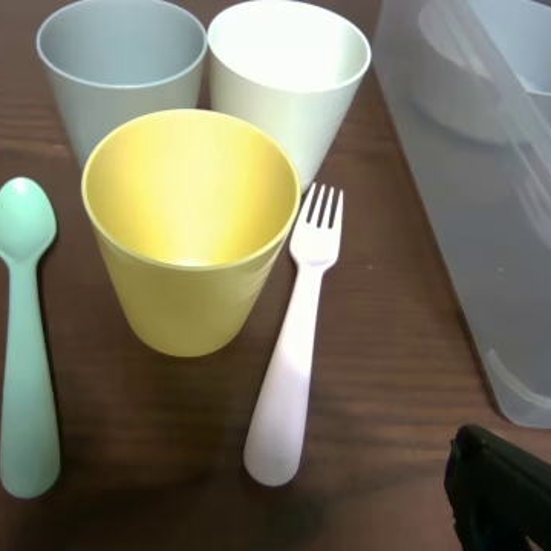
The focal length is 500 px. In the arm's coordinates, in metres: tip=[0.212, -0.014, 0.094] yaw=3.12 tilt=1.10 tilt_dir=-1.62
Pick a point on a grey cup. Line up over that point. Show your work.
Grey cup: pixel (120, 46)
Where the gripper would land: (182, 544)
Error right in the image ≈ -0.042 m
Error up in the image ≈ 0.213 m
Image right, in the arm's axes = (cos(yaw), sin(yaw)) = (cos(3.12), sin(3.12)) = (-1.000, 0.022)
Image up, in the arm's axes = (-sin(yaw), cos(yaw)) = (-0.022, -1.000)
Move = error right × image right + error up × image up = -0.042 × (-1.000, 0.022) + 0.213 × (-0.022, -1.000) = (0.037, -0.214) m
New position = tip + move = (0.212, -0.014) + (0.037, -0.214) = (0.249, -0.228) m
Length of the move = √(0.037² + (-0.214)²) = 0.217 m
Lined up to begin with (within 0.02 m)? 0.217 ≥ 0.02, so no
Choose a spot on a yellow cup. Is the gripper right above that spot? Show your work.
Yellow cup: pixel (189, 178)
Where the gripper would land: (182, 544)
Error right in the image ≈ -0.004 m
Error up in the image ≈ 0.127 m
Image right, in the arm's axes = (cos(yaw), sin(yaw)) = (cos(3.12), sin(3.12)) = (-1.000, 0.022)
Image up, in the arm's axes = (-sin(yaw), cos(yaw)) = (-0.022, -1.000)
Move = error right × image right + error up × image up = -0.004 × (-1.000, 0.022) + 0.127 × (-0.022, -1.000) = (0.001, -0.127) m
New position = tip + move = (0.212, -0.014) + (0.001, -0.127) = (0.213, -0.141) m
Length of the move = √(0.001² + (-0.127)²) = 0.127 m
Lined up (within 0.02 m)? 0.127 ≥ 0.02, so no
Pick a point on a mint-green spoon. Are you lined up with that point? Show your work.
Mint-green spoon: pixel (22, 216)
Where the gripper would land: (182, 544)
Error right in the image ≈ -0.086 m
Error up in the image ≈ 0.143 m
Image right, in the arm's axes = (cos(yaw), sin(yaw)) = (cos(3.12), sin(3.12)) = (-1.000, 0.022)
Image up, in the arm's axes = (-sin(yaw), cos(yaw)) = (-0.022, -1.000)
Move = error right × image right + error up × image up = -0.086 × (-1.000, 0.022) + 0.143 × (-0.022, -1.000) = (0.083, -0.145) m
New position = tip + move = (0.212, -0.014) + (0.083, -0.145) = (0.295, -0.159) m
Length of the move = √(0.083² + (-0.145)²) = 0.167 m
Lined up (within 0.02 m)? 0.167 ≥ 0.02, so no
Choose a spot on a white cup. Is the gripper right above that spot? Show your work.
White cup: pixel (290, 60)
Where the gripper would land: (182, 544)
Error right in the image ≈ 0.046 m
Error up in the image ≈ 0.217 m
Image right, in the arm's axes = (cos(yaw), sin(yaw)) = (cos(3.12), sin(3.12)) = (-1.000, 0.022)
Image up, in the arm's axes = (-sin(yaw), cos(yaw)) = (-0.022, -1.000)
Move = error right × image right + error up × image up = 0.046 × (-1.000, 0.022) + 0.217 × (-0.022, -1.000) = (-0.051, -0.216) m
New position = tip + move = (0.212, -0.014) + (-0.051, -0.216) = (0.161, -0.230) m
Length of the move = √((-0.051)² + (-0.216)²) = 0.222 m
Lined up (within 0.02 m)? 0.222 ≥ 0.02, so no
